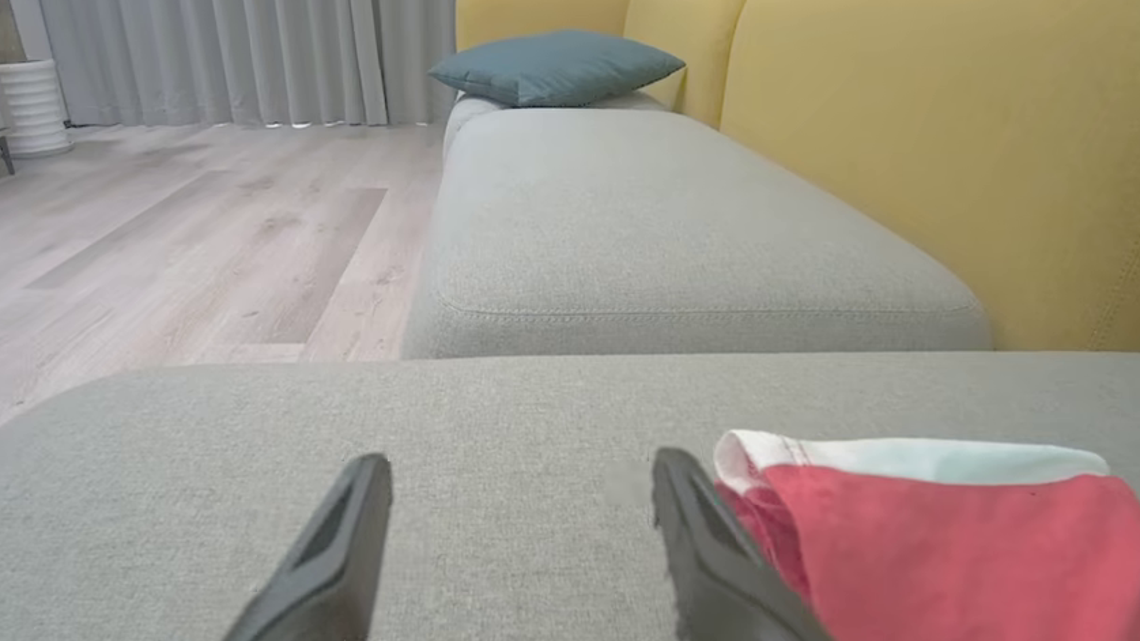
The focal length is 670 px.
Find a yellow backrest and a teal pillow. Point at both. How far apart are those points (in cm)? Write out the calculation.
Yellow backrest: pixel (1078, 87), depth ≈ 56.9 cm
Teal pillow: pixel (563, 67), depth ≈ 153.8 cm
Offset across the image ≈ 65.0 cm
Depth offset = 153.8 - 56.9 = 96.9 cm
Distance = √(offset across the image² + depth offset²) = √(65.0² + 96.9²) = 116.7 cm
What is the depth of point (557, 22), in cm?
249.6
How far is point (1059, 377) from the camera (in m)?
0.401
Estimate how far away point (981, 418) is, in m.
0.349
